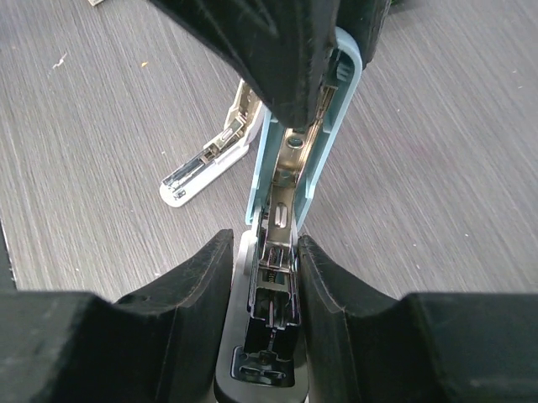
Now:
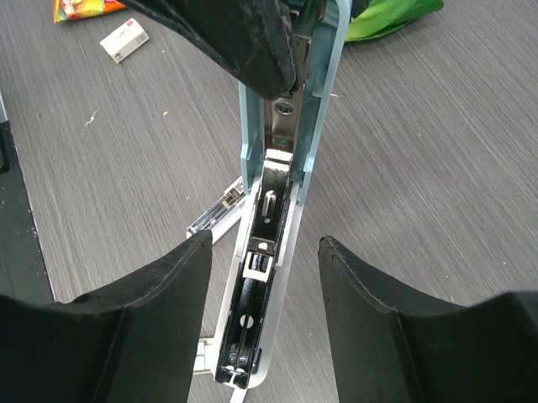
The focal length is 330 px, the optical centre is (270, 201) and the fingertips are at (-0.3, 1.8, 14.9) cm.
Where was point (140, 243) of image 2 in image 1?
[109, 196]
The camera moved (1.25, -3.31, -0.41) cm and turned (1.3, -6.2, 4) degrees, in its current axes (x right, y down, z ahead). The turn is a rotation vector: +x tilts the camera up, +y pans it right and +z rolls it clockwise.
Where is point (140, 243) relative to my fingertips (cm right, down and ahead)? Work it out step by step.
Match in image 1: (109, 196)
Lens distortion: small
Corrected for the turn = (109, 196) rotated by (-1.3, 6.2, -4) degrees = (151, 213)
Disparity in y = 213 - 243 = -30 px
Pixels from centre = 213 - 201 = 12 px
Depth = (focal length · move down - pixels from centre · move ahead) / disparity = (330 · (-3.31) - 12 · (-0.41)) / (-30) = (-1092.3 - (-4.92)) / (-30) = -1087.38 / (-30) = 36.2 cm
Right of the camera = (x - centre x) · depth / focal length = (140 - 270) · 36.2 / 330 = -14.3 cm
Down from the camera = (y - centre y) · depth / focal length = (243 - 201) · 36.2 / 330 = 4.6 cm
From the fingertips = (right, down, depth) - fingertips = (-14.3, 4.6, 36.2) - (-0.3, 1.8, 14.9) = (-14.0, 2.8, 21.3) cm
Is that point where the fingertips would close? no
